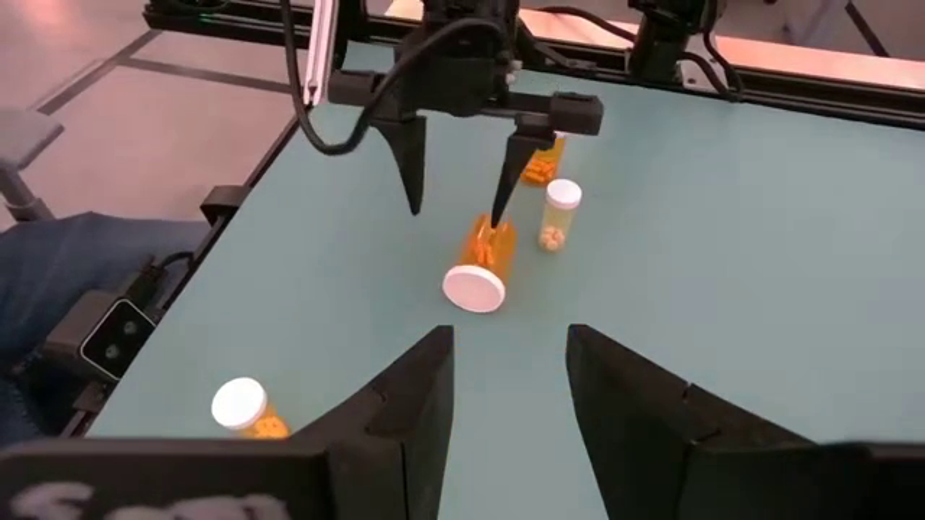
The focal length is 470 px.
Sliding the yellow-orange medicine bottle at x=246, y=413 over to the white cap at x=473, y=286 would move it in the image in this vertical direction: up.
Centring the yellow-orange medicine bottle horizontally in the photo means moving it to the right.
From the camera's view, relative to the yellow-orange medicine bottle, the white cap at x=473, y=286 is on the right.
